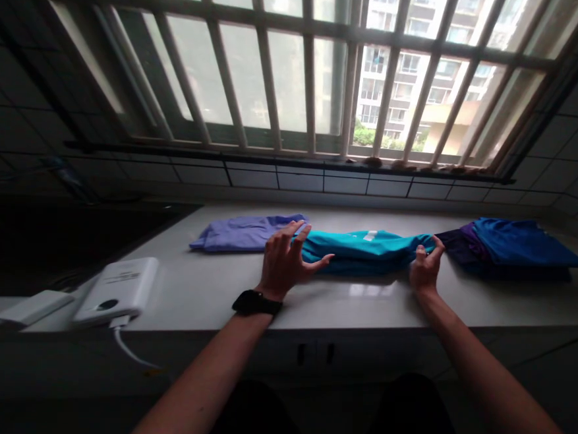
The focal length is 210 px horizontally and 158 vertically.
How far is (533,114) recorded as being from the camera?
1.314 ft

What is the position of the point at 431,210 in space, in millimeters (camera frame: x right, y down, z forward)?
(533, -39, 684)

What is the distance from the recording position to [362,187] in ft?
2.25

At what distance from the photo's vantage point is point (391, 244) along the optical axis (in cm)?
39.5

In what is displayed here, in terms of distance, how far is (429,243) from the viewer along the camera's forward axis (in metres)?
0.37

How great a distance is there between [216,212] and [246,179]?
0.17 m

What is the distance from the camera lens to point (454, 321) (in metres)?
0.24

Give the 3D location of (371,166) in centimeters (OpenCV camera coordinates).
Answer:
(25.6, -21.6, 62.9)

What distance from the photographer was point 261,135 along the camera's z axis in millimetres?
679

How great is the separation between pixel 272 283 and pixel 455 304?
37.9cm

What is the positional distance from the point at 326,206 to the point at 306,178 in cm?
14.5

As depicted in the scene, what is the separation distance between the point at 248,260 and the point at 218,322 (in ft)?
0.55

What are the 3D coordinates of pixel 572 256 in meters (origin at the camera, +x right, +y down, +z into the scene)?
(0.604, 0.114, 0.277)

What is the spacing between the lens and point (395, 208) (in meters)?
0.71

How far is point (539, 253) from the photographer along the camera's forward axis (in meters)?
0.29

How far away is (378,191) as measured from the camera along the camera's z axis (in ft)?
2.22

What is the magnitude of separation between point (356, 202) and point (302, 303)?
49.1 centimetres
